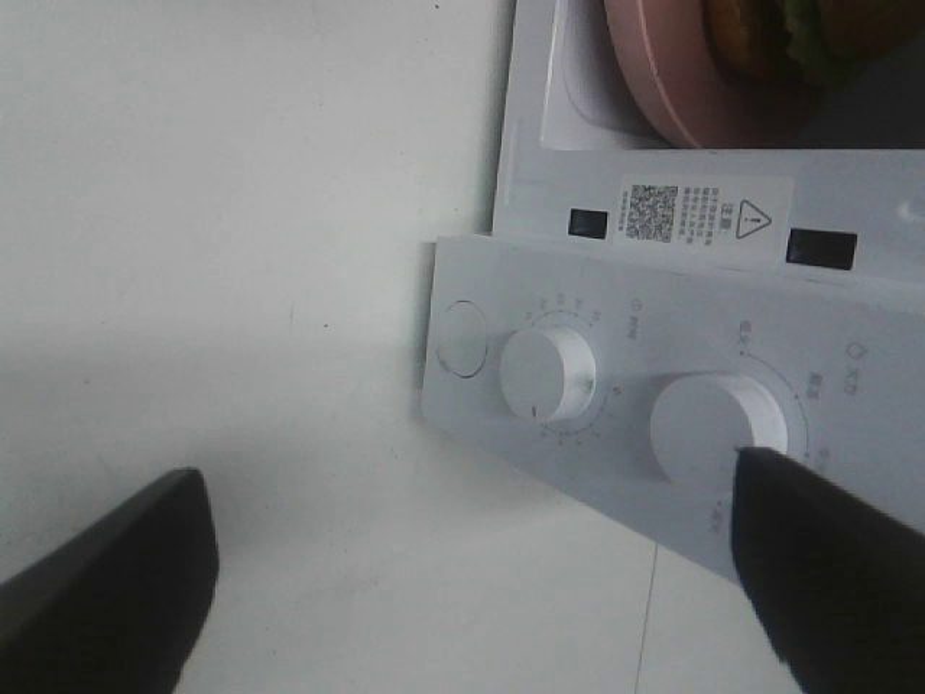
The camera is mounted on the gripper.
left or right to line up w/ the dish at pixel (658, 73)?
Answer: Should be right.
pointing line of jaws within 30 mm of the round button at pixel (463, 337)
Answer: No.
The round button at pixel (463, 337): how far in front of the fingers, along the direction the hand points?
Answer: Something like 19.3 cm.
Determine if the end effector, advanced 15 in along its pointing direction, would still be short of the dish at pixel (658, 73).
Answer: No.
